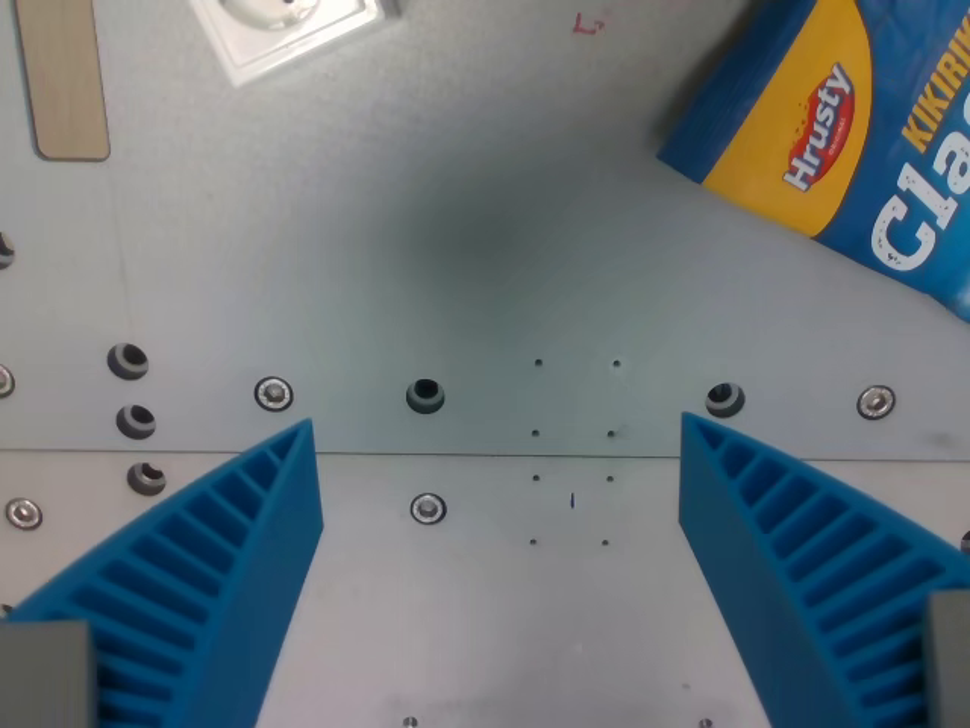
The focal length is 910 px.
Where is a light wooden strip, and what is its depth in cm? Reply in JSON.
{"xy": [68, 84], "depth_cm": 47.8}
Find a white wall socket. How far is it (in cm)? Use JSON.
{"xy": [288, 32], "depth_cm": 46.5}
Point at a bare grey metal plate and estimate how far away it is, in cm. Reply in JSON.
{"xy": [485, 241], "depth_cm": 52.4}
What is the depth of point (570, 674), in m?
0.675
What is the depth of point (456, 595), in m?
0.640
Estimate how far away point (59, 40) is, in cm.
46.8
